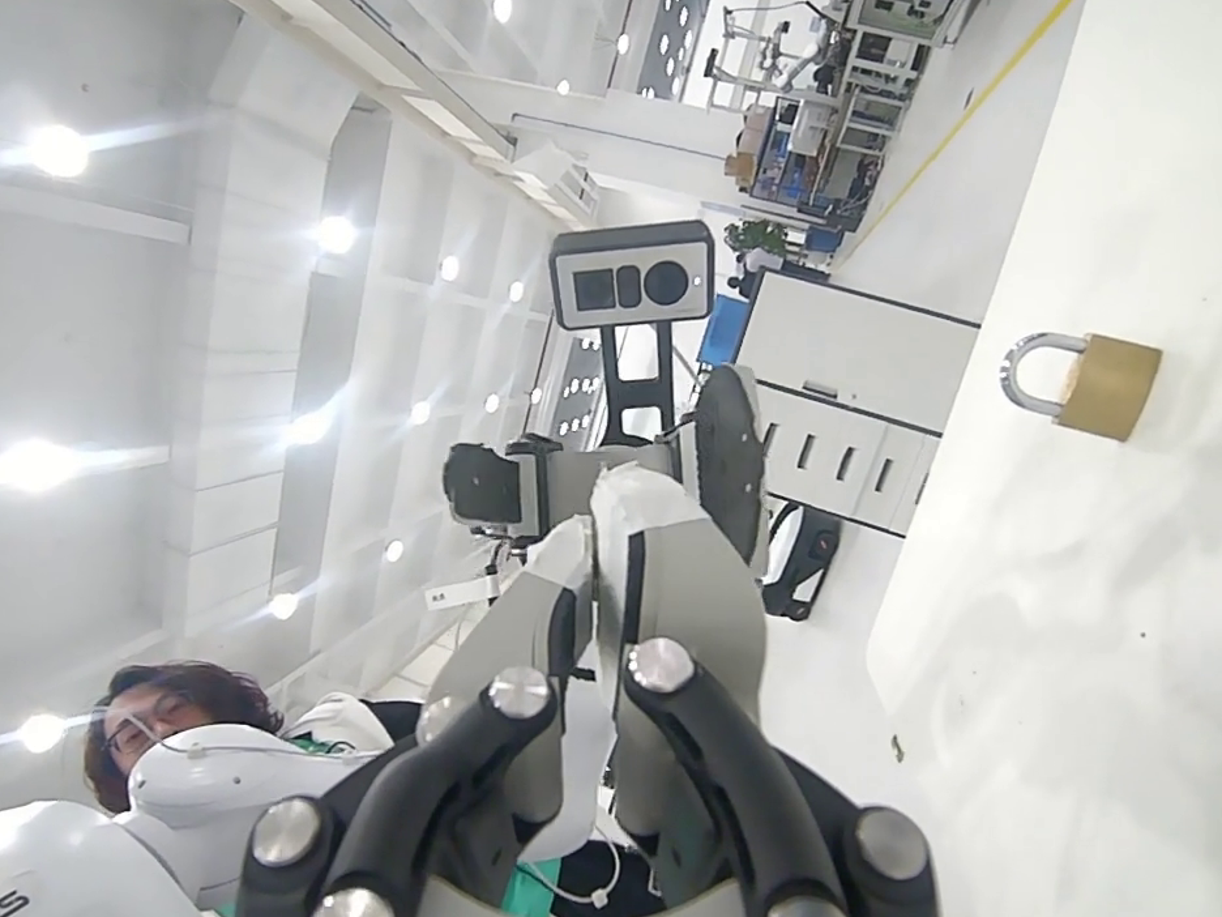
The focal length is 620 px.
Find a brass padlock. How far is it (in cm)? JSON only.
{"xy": [1107, 386], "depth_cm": 28.0}
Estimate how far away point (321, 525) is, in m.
4.795
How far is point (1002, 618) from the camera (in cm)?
35.9
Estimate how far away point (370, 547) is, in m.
5.616
